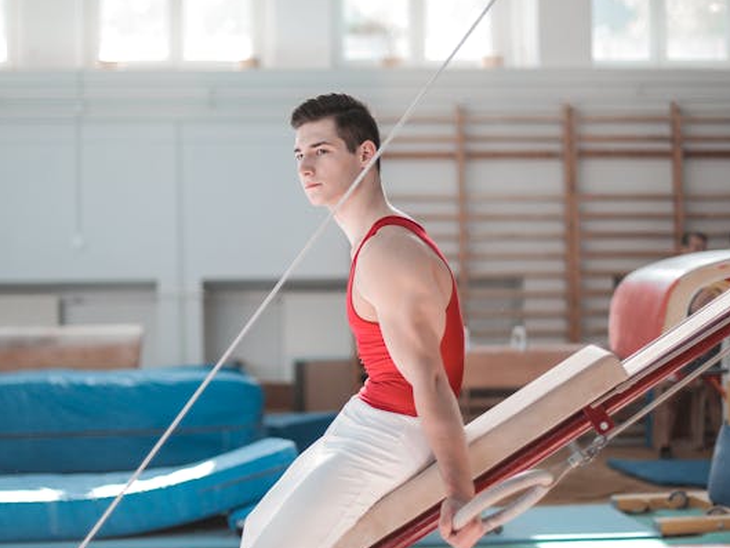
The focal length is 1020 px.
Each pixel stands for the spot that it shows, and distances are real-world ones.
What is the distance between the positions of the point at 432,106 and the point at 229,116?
166cm

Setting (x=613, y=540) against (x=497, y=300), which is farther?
(x=497, y=300)

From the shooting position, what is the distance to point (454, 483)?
1936 millimetres

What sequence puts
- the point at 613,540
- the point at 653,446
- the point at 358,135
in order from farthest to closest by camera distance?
the point at 653,446 → the point at 613,540 → the point at 358,135

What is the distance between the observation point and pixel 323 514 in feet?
6.20

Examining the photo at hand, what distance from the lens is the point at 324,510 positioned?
1.89 m

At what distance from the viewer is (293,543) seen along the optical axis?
1.85 meters

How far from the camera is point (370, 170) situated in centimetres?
208

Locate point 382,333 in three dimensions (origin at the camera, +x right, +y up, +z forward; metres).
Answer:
(0.03, -0.11, 1.88)

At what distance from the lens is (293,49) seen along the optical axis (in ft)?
27.7

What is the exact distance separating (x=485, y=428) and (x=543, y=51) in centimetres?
677

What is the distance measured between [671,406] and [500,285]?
1.89 metres

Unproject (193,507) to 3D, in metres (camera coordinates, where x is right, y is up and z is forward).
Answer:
(-0.78, -1.06, 4.64)

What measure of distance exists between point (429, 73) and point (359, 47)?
2.45 ft

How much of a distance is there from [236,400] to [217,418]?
145 mm

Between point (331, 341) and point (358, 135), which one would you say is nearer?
point (358, 135)

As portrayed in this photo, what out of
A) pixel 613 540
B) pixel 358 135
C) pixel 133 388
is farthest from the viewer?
pixel 133 388

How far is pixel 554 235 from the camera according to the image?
8.33m

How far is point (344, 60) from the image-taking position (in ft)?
28.6

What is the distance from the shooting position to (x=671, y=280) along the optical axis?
4315mm

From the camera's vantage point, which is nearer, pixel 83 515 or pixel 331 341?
pixel 83 515

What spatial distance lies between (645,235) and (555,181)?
2.76ft

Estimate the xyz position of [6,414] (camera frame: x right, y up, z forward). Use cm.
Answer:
(-191, -75, 540)
